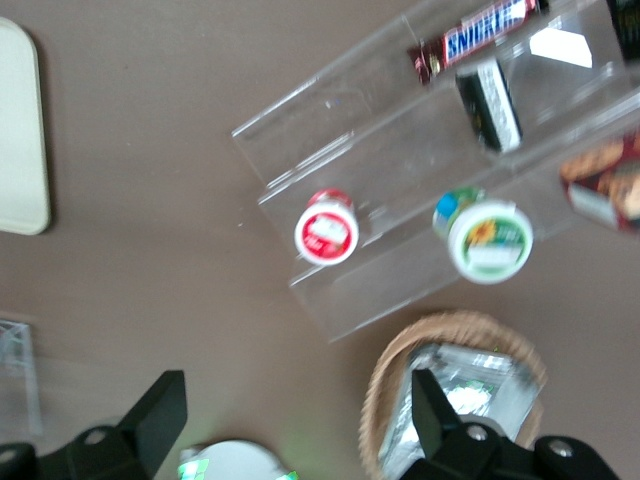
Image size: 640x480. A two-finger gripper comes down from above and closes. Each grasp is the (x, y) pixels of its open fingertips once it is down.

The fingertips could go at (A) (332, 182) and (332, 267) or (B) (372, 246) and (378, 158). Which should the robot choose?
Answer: A

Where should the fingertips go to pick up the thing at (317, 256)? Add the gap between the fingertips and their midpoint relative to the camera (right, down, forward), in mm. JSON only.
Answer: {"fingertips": [[289, 220], [368, 232]], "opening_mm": 76, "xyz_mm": [4, -14, 367]}

